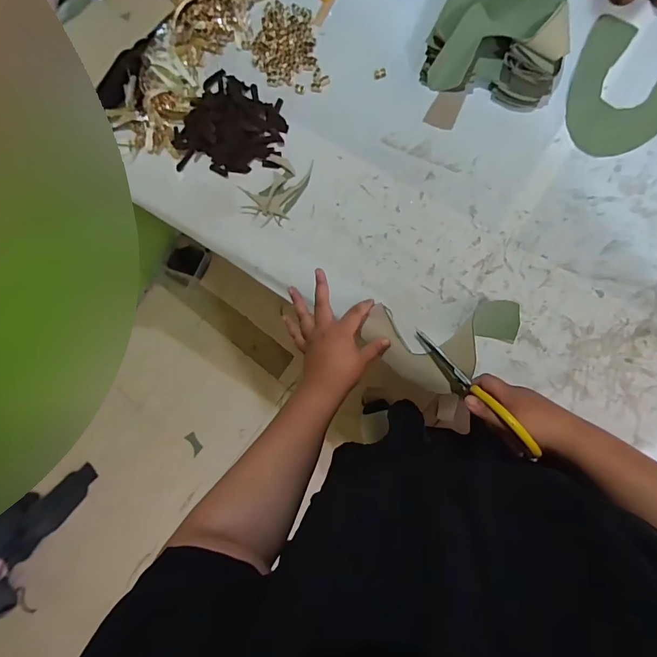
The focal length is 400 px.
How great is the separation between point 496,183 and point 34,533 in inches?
80.52

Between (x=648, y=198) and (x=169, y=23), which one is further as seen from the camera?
(x=169, y=23)

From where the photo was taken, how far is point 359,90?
61.4 cm

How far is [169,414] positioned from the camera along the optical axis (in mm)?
1524

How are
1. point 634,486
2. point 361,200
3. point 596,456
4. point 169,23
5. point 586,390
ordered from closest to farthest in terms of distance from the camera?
1. point 634,486
2. point 596,456
3. point 586,390
4. point 361,200
5. point 169,23

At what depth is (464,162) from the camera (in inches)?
22.52

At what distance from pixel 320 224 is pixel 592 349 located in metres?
0.415

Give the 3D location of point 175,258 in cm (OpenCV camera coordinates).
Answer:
(-56.3, -25.6, 153.7)

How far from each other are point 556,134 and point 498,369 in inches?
12.87

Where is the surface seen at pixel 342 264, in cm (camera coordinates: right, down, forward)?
(2.1, -9.2, 59.9)

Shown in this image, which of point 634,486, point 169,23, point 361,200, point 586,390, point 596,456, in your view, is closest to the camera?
point 634,486

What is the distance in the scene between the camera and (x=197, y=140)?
651 mm

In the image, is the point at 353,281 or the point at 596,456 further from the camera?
the point at 353,281

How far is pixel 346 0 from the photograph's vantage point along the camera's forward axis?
0.634 m

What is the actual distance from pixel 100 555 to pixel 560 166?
2.022 m

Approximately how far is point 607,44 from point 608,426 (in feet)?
1.653

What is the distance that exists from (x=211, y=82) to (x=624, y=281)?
2.200ft

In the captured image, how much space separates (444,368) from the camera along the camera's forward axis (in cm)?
54.9

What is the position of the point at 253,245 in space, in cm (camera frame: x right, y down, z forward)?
(-11.1, -12.2, 61.5)

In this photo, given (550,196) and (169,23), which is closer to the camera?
(550,196)

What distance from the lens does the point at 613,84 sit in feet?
1.778

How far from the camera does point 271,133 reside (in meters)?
0.635

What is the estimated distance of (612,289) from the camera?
20.75 inches
